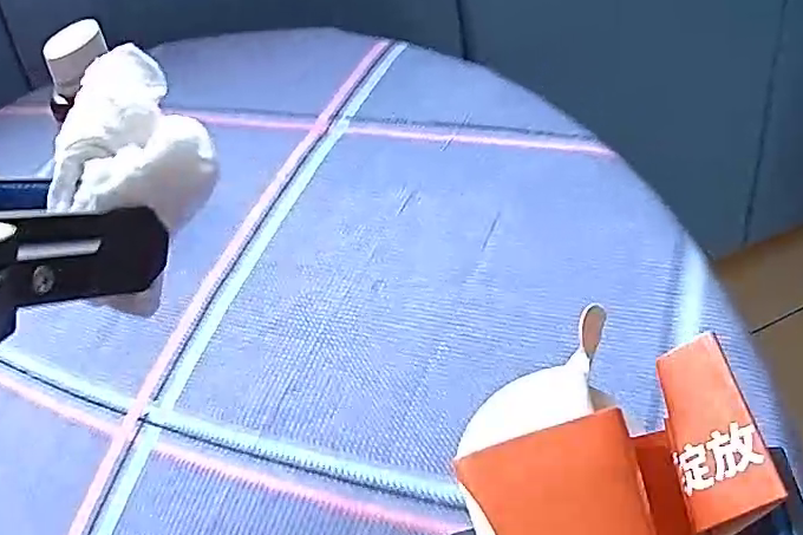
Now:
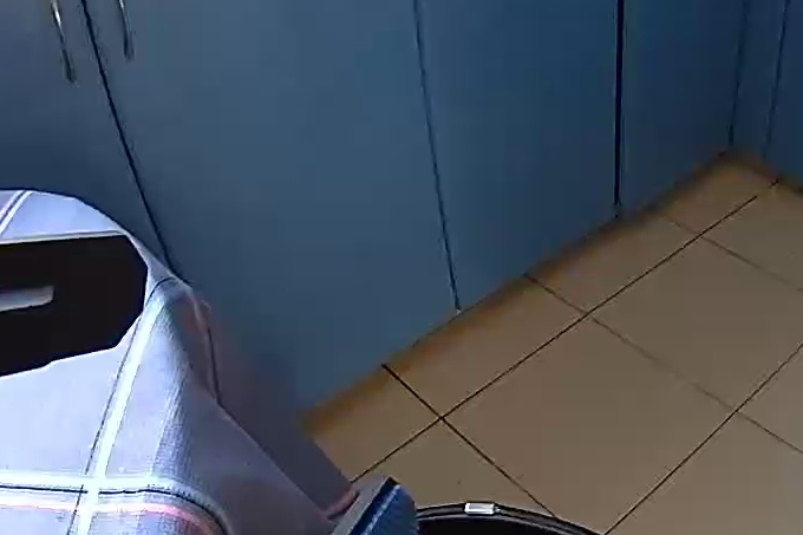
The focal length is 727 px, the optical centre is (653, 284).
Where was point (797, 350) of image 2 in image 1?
out of view
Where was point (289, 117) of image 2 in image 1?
[643, 12]
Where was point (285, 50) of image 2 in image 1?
out of view
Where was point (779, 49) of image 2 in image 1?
out of view
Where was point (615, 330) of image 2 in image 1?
out of view
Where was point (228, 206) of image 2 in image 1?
[555, 92]
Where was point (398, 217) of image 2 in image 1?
[718, 140]
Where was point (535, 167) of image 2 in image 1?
out of view
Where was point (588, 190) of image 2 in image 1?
out of view
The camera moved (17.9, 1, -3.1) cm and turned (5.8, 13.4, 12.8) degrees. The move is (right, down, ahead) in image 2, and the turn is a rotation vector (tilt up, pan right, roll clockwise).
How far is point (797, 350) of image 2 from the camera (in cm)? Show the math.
In image 1: out of view, so can't triangulate
Estimated depth ≈ 113.6 cm
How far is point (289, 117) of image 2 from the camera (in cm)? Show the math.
In image 1: (643, 12)
Lens distortion: too large to triangulate
Estimated depth ≈ 71.8 cm
